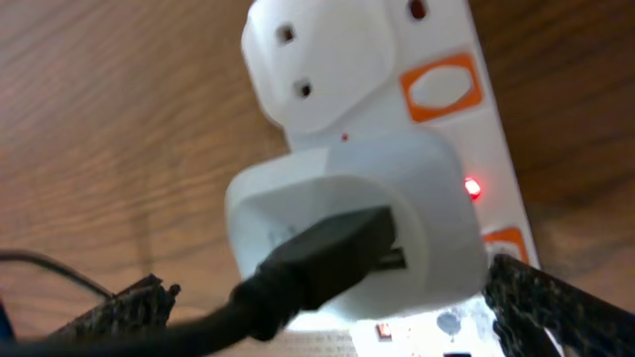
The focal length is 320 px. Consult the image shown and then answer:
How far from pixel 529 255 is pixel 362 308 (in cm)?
5.8

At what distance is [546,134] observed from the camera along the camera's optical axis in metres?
0.105

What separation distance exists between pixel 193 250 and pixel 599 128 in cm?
18.4

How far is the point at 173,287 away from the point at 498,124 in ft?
0.616

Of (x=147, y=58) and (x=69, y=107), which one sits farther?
(x=69, y=107)

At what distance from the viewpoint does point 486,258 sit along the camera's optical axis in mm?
72

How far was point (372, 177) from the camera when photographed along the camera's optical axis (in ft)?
0.230

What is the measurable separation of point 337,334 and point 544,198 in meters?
0.105

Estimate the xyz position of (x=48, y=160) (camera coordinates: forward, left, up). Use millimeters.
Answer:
(216, 181, 11)

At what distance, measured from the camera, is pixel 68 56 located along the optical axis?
0.189m

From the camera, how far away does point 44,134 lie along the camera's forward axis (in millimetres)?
212

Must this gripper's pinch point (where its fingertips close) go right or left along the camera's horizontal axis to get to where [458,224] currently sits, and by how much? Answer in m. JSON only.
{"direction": "right", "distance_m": 0.031}

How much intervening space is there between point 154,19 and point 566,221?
19.7cm

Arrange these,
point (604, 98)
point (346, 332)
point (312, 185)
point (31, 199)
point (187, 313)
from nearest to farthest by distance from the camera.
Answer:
point (312, 185) < point (604, 98) < point (346, 332) < point (187, 313) < point (31, 199)

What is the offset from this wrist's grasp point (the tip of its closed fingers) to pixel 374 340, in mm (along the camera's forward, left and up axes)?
(21, -22, -25)

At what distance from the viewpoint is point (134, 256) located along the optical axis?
20.0cm

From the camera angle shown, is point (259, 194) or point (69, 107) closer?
point (259, 194)

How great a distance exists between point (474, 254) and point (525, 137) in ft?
0.202

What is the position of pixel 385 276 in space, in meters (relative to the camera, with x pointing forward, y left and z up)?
(0.073, -0.016, -0.023)

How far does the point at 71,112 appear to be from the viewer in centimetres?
19.7

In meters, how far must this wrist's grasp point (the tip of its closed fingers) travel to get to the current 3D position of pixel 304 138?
0.050

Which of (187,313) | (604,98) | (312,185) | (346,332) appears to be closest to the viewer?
(312,185)

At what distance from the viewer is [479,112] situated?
0.307ft

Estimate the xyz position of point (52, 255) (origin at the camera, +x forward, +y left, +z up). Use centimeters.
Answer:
(23.7, 19.5, -5.8)

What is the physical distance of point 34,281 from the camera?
0.835 feet

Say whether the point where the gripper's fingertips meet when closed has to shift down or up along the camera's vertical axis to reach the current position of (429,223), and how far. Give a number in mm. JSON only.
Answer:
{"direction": "up", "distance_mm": 25}
